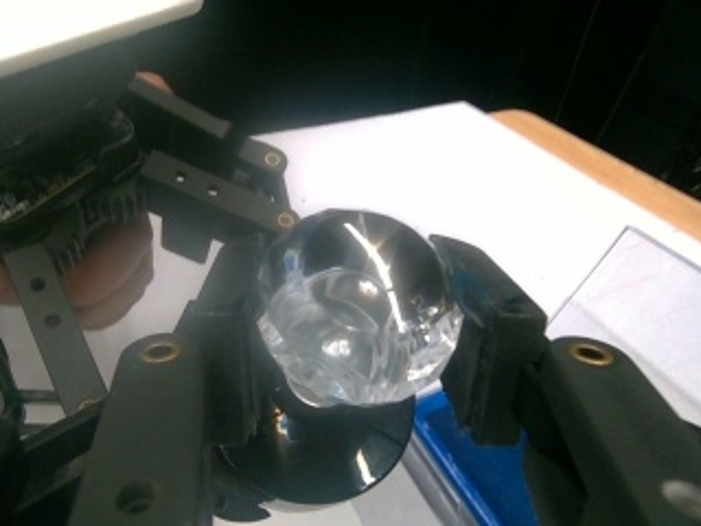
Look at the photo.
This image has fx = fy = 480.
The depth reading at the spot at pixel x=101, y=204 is 0.129 m.
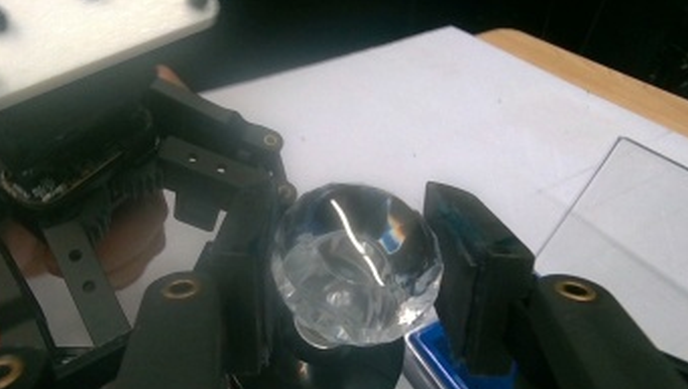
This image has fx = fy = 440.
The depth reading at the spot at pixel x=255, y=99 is 0.432 m.
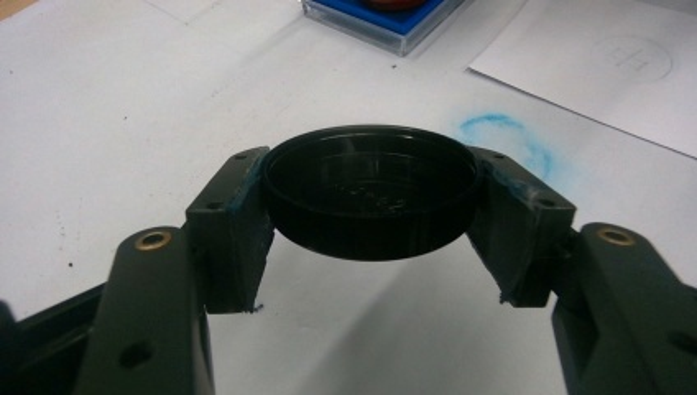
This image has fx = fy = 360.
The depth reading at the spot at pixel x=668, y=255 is 0.139 m.
